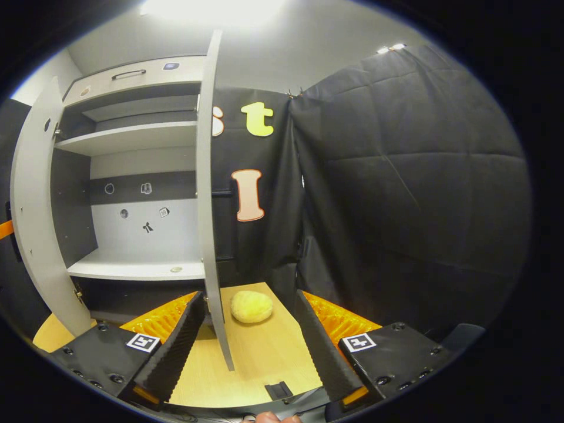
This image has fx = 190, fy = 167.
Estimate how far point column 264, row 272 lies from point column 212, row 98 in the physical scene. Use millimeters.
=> 1065
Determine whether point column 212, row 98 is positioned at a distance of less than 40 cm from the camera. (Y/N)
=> Y
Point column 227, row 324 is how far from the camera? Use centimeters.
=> 61.8
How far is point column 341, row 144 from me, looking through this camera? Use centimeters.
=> 77.3
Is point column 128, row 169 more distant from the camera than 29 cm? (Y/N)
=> Y
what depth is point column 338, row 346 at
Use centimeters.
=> 7.0
